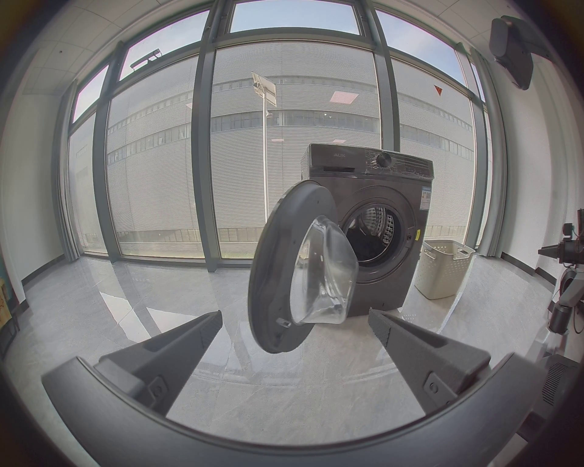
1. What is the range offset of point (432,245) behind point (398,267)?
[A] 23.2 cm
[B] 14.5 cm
[A] 23.2 cm
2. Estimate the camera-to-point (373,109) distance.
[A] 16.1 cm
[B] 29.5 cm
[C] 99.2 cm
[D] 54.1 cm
[C] 99.2 cm
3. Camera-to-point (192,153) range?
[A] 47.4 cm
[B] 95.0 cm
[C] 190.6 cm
[B] 95.0 cm
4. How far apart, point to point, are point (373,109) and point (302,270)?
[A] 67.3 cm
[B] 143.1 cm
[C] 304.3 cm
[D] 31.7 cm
[B] 143.1 cm
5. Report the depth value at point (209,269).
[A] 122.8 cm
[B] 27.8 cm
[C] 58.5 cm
[A] 122.8 cm
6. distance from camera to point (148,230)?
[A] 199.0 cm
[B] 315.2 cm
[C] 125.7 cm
[C] 125.7 cm
